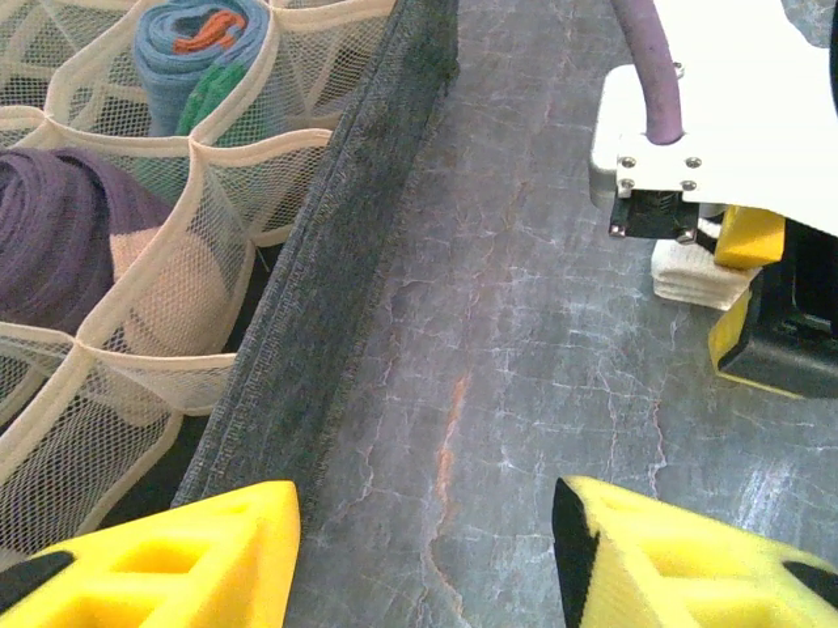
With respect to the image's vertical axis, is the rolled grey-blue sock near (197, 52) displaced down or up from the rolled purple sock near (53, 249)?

up

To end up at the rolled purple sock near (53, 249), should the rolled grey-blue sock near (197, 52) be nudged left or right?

left

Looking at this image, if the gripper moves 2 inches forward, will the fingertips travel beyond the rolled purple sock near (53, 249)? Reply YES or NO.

NO

